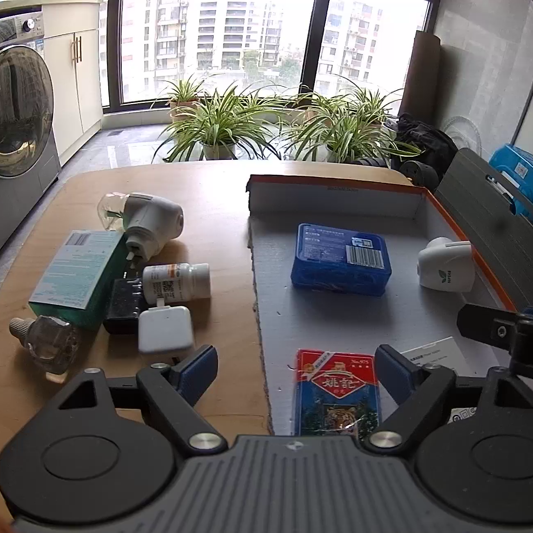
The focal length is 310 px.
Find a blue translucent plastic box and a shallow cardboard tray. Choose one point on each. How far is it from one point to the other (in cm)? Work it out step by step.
Blue translucent plastic box: at (342, 256), depth ≈ 25.6 cm
Shallow cardboard tray: at (331, 197), depth ≈ 33.9 cm
Gap across the image ≈ 7.5 cm
Depth gap = 33.9 − 25.6 = 8.3 cm
Total distance = √(gap across the image² + depth gap²) = √(7.5² + 8.3²) = 11.2 cm
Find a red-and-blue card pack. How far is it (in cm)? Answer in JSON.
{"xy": [335, 394], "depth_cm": 18.5}
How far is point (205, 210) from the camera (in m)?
0.334
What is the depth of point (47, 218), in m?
0.298
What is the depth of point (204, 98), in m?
1.220
